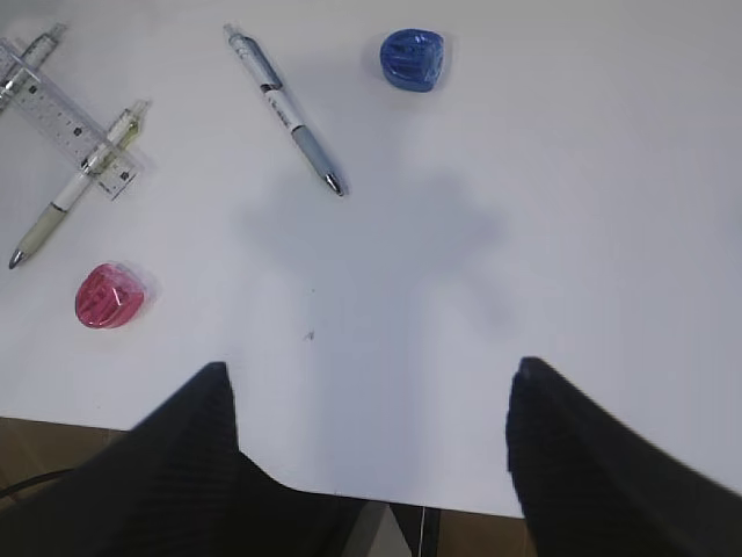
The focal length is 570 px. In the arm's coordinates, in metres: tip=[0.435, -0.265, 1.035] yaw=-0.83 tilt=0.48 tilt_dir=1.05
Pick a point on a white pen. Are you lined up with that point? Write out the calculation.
White pen: at (244, 45)
Spot straight below the gripper: (420, 306)
Gap right in the picture ≈ -0.122 m
Gap up in the picture ≈ 0.181 m
Picture right, in the arm's axes = (cos(yaw), sin(yaw)) = (cos(-0.83), sin(-0.83)) = (0.675, -0.738)
Picture up, in the arm's axes = (-sin(yaw), cos(yaw)) = (0.738, 0.675)
Move = gap right × picture right + gap up × picture up = -0.122 × (0.675, -0.738) + 0.181 × (0.738, 0.675) = (0.051, 0.212) m
Target = tip + move = (0.435, -0.265) + (0.051, 0.212) = (0.486, -0.053) m
Distance to move = √(0.051² + 0.212²) = 0.218 m
Lined up (within 0.02 m)? 0.218 ≥ 0.02, so no
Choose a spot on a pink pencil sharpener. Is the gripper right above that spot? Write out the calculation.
Pink pencil sharpener: at (111, 295)
Spot straight below the gripper: (420, 306)
Gap right in the picture ≈ -0.204 m
Gap up in the picture ≈ 0.009 m
Picture right, in the arm's axes = (cos(yaw), sin(yaw)) = (cos(-0.83), sin(-0.83)) = (0.675, -0.738)
Picture up, in the arm's axes = (-sin(yaw), cos(yaw)) = (0.738, 0.675)
Move = gap right × picture right + gap up × picture up = -0.204 × (0.675, -0.738) + 0.009 × (0.738, 0.675) = (-0.131, 0.157) m
Target = tip + move = (0.435, -0.265) + (-0.131, 0.157) = (0.304, -0.108) m
Distance to move = √((-0.131)² + 0.157²) = 0.204 m
Lined up (within 0.02 m)? 0.204 ≥ 0.02, so no
